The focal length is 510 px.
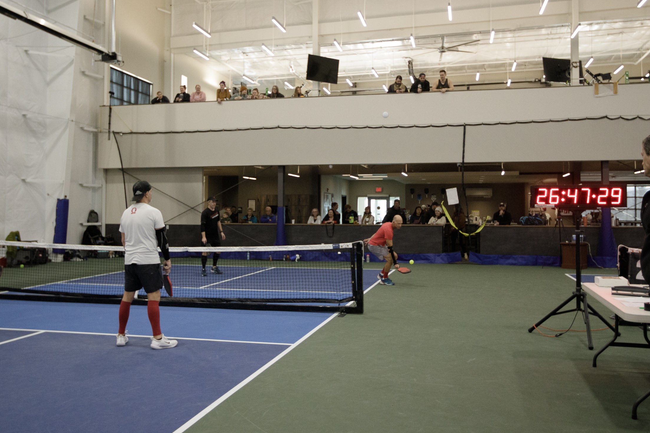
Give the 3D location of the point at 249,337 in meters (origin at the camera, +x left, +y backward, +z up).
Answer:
(0.95, -6.43, -1.51)

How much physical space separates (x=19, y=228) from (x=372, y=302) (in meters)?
11.8

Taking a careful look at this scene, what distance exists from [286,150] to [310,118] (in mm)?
1257

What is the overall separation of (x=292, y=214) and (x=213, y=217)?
9423mm

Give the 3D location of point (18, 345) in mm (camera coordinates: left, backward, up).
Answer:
(3623, -6035, -1517)

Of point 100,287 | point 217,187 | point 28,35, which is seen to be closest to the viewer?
point 100,287

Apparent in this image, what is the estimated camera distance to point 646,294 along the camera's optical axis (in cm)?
432

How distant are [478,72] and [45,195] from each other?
20.3 meters

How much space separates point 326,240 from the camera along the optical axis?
16.4 meters

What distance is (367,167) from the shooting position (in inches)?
732

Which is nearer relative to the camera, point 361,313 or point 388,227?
point 361,313

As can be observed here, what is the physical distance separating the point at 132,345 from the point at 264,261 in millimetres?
10397

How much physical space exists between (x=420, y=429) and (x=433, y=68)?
2399 cm

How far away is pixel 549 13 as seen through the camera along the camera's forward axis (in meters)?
17.6

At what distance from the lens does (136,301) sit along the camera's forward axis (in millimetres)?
8490

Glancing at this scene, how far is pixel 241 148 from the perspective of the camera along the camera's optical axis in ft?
53.4

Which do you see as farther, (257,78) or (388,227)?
(257,78)

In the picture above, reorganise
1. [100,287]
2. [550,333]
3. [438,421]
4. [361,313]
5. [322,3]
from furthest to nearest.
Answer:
[322,3], [100,287], [361,313], [550,333], [438,421]

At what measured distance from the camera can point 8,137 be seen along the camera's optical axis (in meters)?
14.6

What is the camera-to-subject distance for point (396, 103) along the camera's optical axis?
15422 mm

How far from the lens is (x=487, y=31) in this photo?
18774 mm

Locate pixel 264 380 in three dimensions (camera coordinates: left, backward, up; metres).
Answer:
(0.56, -4.76, -1.51)

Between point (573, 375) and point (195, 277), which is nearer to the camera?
point (573, 375)
